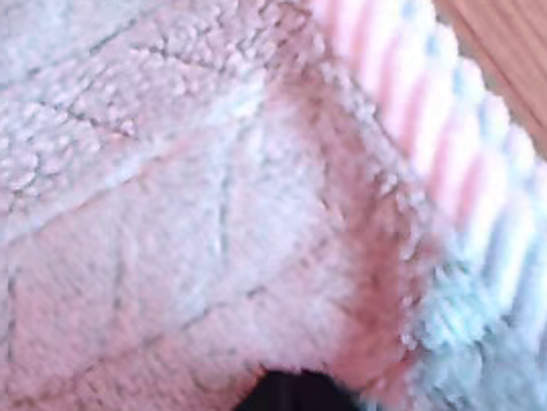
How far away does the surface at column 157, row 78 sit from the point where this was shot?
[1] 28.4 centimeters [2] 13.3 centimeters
2
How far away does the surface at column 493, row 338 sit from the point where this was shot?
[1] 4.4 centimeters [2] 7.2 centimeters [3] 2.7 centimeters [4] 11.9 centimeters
4
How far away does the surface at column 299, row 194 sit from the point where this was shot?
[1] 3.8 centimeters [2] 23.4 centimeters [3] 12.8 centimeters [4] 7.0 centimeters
3
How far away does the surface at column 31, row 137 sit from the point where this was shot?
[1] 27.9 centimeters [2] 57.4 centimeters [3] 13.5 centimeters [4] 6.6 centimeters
3
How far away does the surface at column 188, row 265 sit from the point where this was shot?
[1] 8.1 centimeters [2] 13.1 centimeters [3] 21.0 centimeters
2
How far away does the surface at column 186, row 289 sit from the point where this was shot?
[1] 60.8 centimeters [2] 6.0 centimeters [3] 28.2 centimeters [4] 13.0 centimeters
4
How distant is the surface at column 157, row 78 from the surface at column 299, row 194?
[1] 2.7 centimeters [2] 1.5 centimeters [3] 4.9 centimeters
1
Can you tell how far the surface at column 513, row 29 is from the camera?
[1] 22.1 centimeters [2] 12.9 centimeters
2
